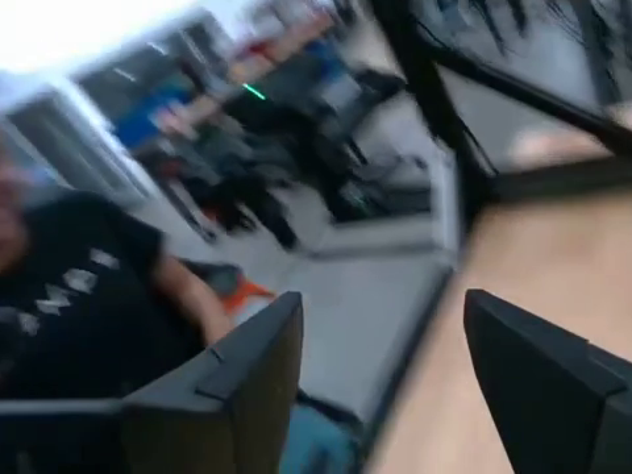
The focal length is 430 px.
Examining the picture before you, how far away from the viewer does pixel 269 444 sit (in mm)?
75

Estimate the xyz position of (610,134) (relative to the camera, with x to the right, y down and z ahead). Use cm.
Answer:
(30.3, -10.5, 41.3)

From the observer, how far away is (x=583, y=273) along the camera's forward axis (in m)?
0.39

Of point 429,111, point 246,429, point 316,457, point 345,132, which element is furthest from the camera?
point 345,132

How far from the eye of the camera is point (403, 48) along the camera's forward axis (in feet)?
1.57

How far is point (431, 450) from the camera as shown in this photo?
341 millimetres

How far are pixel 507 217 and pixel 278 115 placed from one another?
0.36m

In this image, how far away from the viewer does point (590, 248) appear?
0.41 metres

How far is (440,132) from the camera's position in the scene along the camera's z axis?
1.730 ft

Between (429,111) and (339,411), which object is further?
(429,111)

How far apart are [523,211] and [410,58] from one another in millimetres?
230

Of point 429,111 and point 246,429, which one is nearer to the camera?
point 246,429

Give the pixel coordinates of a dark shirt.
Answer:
(50, 303)

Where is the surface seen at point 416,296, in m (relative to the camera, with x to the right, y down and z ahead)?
(0.121, 0.071, 0.503)

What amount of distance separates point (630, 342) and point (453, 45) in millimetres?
338

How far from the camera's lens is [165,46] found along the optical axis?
12.224ft

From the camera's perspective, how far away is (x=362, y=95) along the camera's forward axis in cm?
78.2

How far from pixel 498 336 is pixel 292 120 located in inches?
23.95
